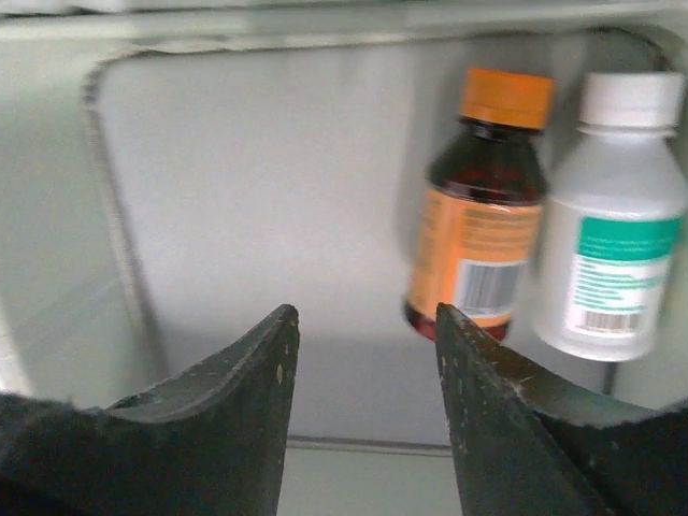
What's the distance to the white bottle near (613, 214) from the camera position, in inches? Around 5.8 in.
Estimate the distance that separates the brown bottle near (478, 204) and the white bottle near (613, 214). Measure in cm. They're about 4.4 cm apart.
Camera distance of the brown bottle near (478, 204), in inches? The brown bottle near (478, 204) sits about 6.1 in away.
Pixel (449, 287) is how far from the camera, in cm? The depth is 16.9 cm.
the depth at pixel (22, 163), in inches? Its depth is about 7.0 in.
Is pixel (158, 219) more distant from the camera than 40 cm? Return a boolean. False
